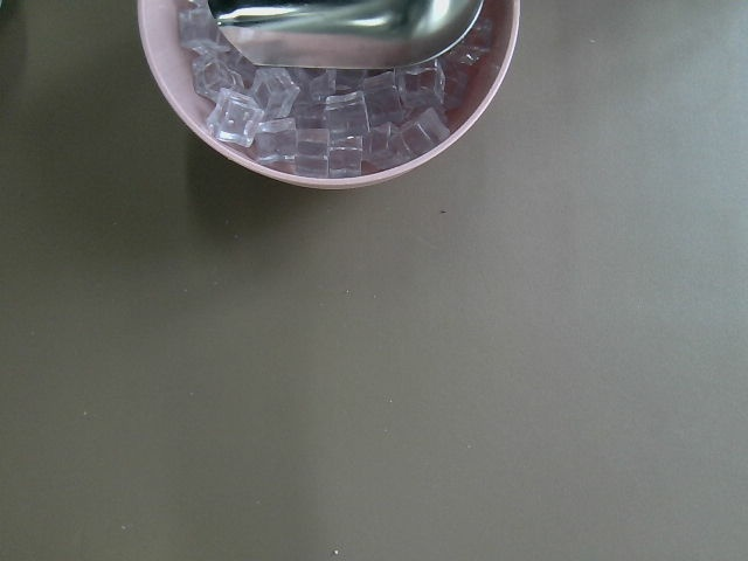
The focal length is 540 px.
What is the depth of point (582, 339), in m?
0.36
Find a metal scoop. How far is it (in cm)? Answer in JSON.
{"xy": [312, 34], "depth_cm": 28.8}
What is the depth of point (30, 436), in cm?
34.9
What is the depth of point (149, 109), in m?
0.37
